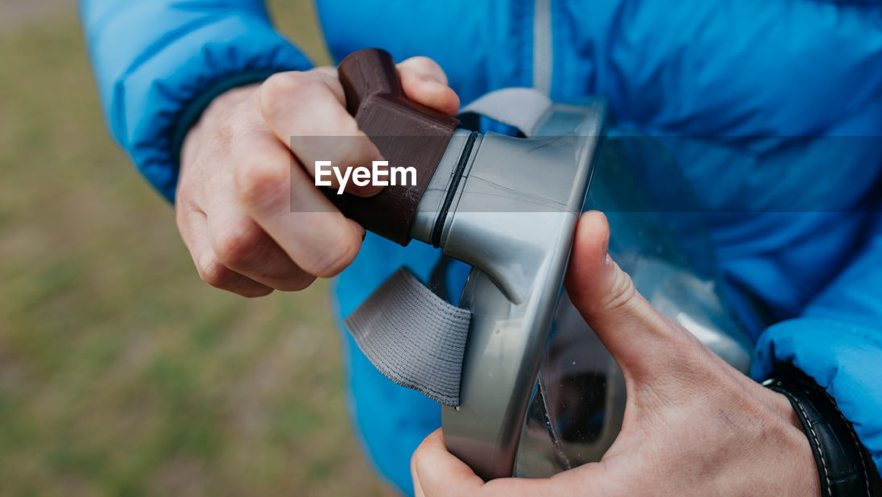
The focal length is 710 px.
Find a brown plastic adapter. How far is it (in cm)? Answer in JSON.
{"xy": [392, 141], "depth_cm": 25.0}
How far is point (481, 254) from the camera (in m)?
0.243
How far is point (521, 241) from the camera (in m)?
0.238
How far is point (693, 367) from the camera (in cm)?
25.5
